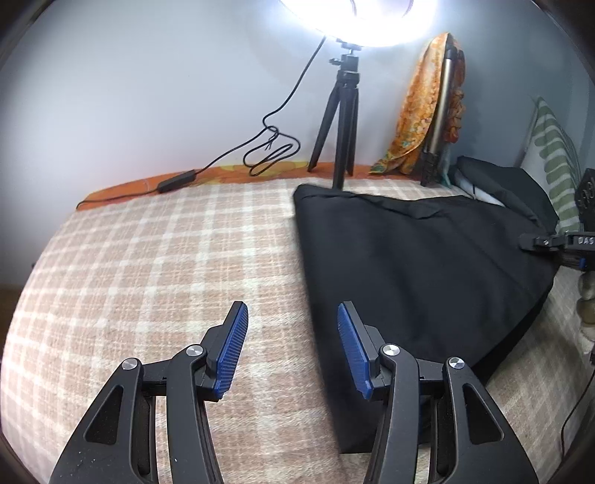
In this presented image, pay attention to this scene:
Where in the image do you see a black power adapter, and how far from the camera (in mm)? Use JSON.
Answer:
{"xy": [176, 181], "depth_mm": 295}

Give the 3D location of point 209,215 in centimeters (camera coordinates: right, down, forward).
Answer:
(-9.7, -3.7, 25.2)

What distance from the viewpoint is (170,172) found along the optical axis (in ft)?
1.04

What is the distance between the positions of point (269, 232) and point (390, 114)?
0.31 meters

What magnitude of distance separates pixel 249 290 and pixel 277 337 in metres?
0.05

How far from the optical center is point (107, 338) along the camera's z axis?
0.13 meters

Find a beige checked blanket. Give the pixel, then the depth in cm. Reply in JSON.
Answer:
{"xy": [156, 260], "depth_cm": 19.7}

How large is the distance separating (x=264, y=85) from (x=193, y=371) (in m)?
0.32

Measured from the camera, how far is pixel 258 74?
24.1 cm

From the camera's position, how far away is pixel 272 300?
17.7 cm

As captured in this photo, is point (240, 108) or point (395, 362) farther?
point (240, 108)

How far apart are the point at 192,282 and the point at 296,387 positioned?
0.12 metres

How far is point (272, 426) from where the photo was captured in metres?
0.11

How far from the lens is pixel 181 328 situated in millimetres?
151

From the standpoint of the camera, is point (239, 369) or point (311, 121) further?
point (311, 121)

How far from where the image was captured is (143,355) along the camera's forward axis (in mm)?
129

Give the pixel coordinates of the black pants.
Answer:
[409,260]

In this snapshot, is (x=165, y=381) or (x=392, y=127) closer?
(x=165, y=381)

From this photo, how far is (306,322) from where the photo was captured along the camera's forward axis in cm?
16.4

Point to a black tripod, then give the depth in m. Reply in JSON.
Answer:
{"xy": [342, 123], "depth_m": 0.254}

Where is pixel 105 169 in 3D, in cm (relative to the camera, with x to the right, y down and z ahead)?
(-32.7, -13.5, 28.1)

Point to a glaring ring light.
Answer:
(356, 18)

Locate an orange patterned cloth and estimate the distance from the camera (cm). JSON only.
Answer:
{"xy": [420, 108], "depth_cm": 29.1}
